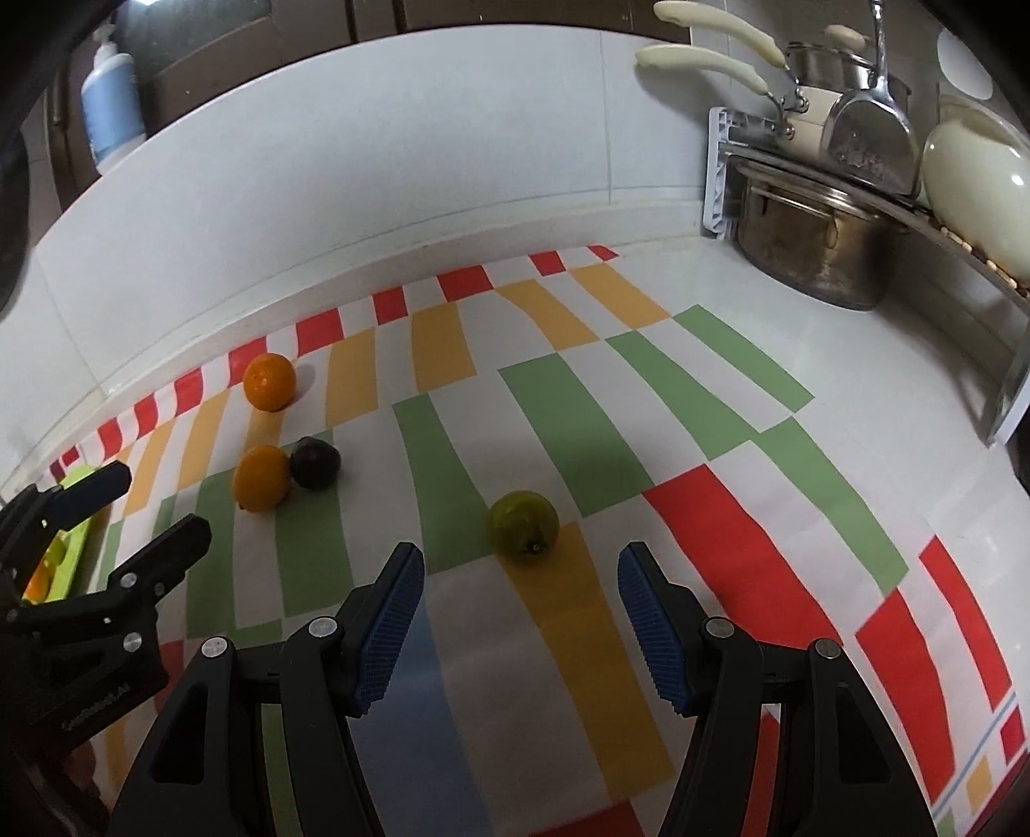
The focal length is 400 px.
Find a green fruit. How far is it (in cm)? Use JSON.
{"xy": [523, 524], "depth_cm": 14.1}
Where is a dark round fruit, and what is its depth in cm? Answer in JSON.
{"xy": [313, 460], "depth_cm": 17.9}
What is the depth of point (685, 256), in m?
0.350
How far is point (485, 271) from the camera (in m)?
0.330
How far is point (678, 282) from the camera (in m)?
0.303
